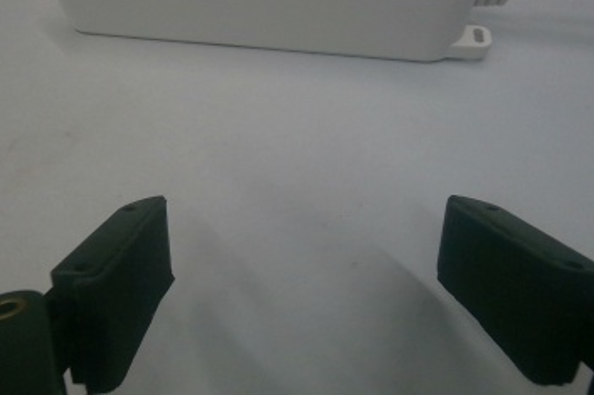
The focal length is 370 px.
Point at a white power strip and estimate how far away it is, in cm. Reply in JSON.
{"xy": [406, 26], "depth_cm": 15.3}
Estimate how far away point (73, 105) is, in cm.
16.3
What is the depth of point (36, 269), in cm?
11.8
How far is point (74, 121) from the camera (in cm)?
15.7
